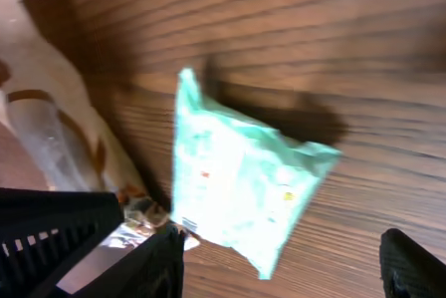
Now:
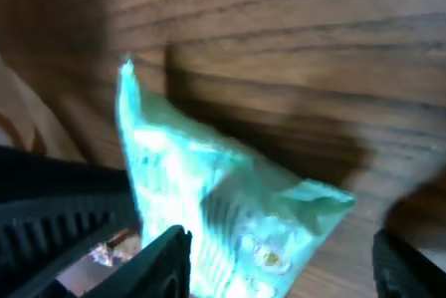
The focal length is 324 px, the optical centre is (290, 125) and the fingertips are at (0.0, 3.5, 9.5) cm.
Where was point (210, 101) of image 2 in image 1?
[239, 100]
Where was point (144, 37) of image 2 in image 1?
[190, 60]
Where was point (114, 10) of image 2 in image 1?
[170, 40]
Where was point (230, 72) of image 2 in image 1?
[253, 82]
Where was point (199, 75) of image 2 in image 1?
[231, 84]
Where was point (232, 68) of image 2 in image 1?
[255, 79]
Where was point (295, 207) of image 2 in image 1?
[302, 159]
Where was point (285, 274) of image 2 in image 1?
[295, 207]
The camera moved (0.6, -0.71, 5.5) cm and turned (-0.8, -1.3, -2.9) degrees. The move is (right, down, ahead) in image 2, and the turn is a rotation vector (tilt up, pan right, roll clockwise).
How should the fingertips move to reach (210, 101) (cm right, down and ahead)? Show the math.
Match in image 1: (239, 100)
Lens distortion: small
Corrected for the turn = (239, 100) rotated by (0.8, 1.3, 2.9) degrees = (248, 93)
Parallax in x = 248 - 210 = 38 px
Pixels from centre = 248 - 290 = -42 px
Depth = (focal length * move right - pixels from centre * move ahead) / parallax = (324 * 0.6 - (-42) * 5.5) / 38 = (194.4 - (-231)) / 38 = 425.4 / 38 = 11.2 cm
Right of the camera = (x - centre x) * depth / focal length = (210 - 290) * 11.2 / 324 = -2.8 cm
Down from the camera = (y - centre y) * depth / focal length = (101 - 125) * 11.2 / 324 = -0.8 cm
Offset = (right, down, depth) - fingertips = (-2.8, -0.8, 11.2) - (0.0, 3.5, 9.5) = (-2.8, -4.3, 1.7) cm
Between the fingers? no
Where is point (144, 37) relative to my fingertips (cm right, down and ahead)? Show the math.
Match in image 1: (190, 60)
Lens distortion: small
Corrected for the turn = (190, 60) rotated by (0.8, 1.3, 2.9) degrees = (201, 51)
Parallax in x = 201 - 144 = 57 px
Pixels from centre = 201 - 290 = -89 px
Depth = (focal length * move right - pixels from centre * move ahead) / parallax = (324 * 0.6 - (-89) * 5.5) / 57 = (194.4 - (-489.5)) / 57 = 683.9 / 57 = 12.0 cm
Right of the camera = (x - centre x) * depth / focal length = (144 - 290) * 12.0 / 324 = -5.4 cm
Down from the camera = (y - centre y) * depth / focal length = (37 - 125) * 12.0 / 324 = -3.3 cm
Offset = (right, down, depth) - fingertips = (-5.4, -3.3, 12.0) - (0.0, 3.5, 9.5) = (-5.4, -6.8, 2.5) cm
Between the fingers? no
